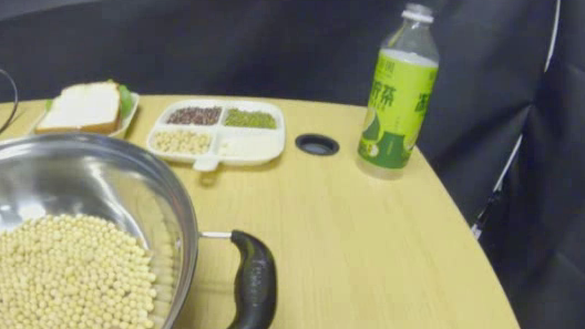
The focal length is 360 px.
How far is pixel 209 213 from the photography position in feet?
1.011

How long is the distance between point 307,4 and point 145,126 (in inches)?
15.10

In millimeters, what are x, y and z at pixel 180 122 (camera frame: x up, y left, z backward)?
(66, 146, -454)

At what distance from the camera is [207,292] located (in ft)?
0.746

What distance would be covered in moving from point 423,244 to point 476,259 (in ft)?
0.179

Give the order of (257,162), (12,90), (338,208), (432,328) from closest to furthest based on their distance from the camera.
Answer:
(432,328)
(338,208)
(257,162)
(12,90)

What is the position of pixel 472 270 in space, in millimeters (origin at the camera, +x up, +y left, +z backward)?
(-96, -159, -269)

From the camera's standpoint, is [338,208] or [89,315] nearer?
[89,315]

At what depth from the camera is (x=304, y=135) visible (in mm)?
465

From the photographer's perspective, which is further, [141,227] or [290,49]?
[290,49]

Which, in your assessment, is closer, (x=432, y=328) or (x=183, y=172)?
(x=432, y=328)

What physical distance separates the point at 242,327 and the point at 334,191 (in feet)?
0.777

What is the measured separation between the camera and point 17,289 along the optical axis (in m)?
0.178

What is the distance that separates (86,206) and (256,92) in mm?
486

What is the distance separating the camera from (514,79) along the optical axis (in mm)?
638

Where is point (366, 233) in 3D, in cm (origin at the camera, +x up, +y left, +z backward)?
(-6.6, -6.6, -30.4)

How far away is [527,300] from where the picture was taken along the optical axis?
605mm

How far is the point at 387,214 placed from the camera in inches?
13.00

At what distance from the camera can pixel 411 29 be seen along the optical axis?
31.3 centimetres

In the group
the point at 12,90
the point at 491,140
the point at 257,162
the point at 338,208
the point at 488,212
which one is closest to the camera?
the point at 338,208

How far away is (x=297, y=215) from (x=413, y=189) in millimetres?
142

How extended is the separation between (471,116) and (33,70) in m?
0.922

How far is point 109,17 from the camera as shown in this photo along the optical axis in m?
0.559
